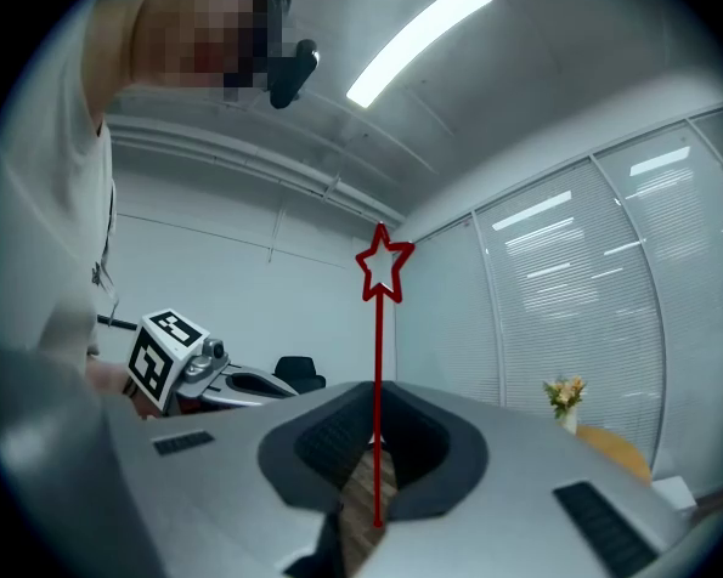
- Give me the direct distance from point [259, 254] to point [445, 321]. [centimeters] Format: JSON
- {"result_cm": 185}
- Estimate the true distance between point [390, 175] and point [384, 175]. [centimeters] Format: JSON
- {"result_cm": 22}
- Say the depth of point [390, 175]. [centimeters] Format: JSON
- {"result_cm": 228}
